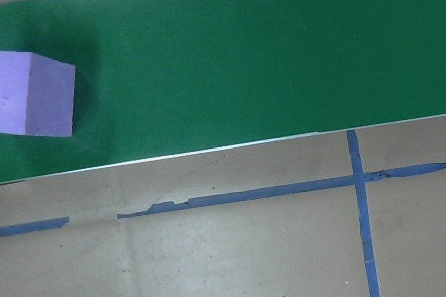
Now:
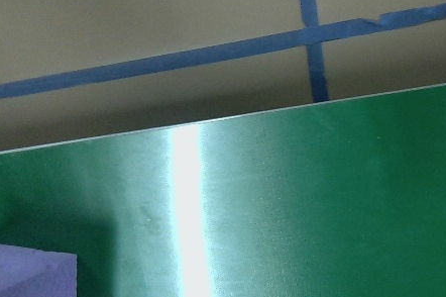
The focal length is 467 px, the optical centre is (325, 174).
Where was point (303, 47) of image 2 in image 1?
out of view
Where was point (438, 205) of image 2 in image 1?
[409, 6]
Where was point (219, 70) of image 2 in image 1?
out of view
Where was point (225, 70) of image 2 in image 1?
out of view
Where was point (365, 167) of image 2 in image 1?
out of view
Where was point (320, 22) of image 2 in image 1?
out of view
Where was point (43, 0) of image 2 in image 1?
out of view
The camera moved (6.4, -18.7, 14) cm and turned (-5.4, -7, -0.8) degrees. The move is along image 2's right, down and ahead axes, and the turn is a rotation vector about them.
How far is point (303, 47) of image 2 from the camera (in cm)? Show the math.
Same point in image 1: out of view, so can't triangulate
Depth by eye: about 28.5 cm
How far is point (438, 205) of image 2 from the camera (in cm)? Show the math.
Same point in image 1: (409, 6)
Lens distortion: small
Corrected for the turn = (409, 6) rotated by (5.4, 7, 0.8) degrees = (477, -50)
Parallax in y = -50 - 205 = -255 px
Pixels from centre = -50 - 174 = -224 px
Depth = (focal length * move down - pixels from centre * move ahead) / parallax = (467 * (-18.7) - (-224) * 14) / (-255) = (-8732.9 - (-3136)) / (-255) = -5596.9 / (-255) = 21.9 cm
